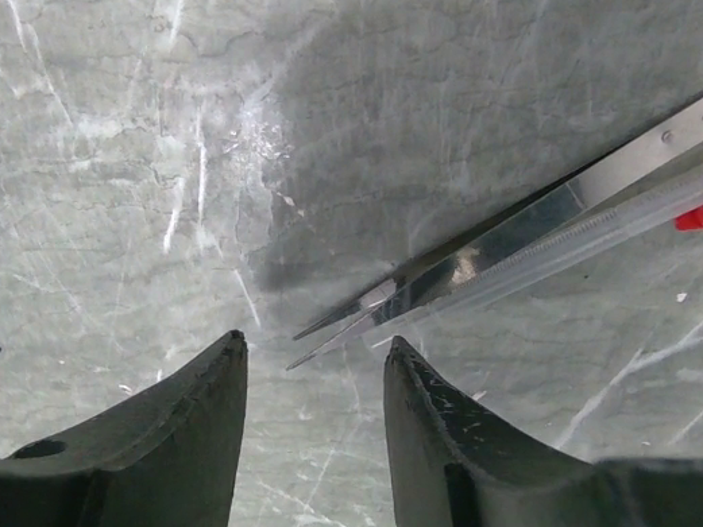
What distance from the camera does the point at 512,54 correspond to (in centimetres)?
11.9

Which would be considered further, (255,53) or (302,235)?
(302,235)

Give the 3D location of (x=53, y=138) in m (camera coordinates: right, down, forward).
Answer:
(-0.073, -0.031, 0.141)

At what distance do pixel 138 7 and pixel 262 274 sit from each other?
0.07m

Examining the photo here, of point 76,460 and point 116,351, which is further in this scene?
point 116,351

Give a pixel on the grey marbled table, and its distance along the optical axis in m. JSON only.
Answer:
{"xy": [11, 151], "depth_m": 0.145}

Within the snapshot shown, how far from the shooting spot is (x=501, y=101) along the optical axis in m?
0.12

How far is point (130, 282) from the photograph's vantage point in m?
0.17

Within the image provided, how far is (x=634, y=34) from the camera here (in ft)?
0.38

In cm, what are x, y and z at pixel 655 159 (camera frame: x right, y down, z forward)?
(6.4, -2.2, 12.5)

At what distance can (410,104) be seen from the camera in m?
0.13

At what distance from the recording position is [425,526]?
0.269ft

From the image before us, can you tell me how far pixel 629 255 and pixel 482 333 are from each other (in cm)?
4.3

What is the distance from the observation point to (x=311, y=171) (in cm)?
13.9

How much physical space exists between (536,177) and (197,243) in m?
0.09

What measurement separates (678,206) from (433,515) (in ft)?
0.30

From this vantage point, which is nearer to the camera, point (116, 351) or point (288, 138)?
point (288, 138)

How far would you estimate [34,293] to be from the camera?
0.568 feet
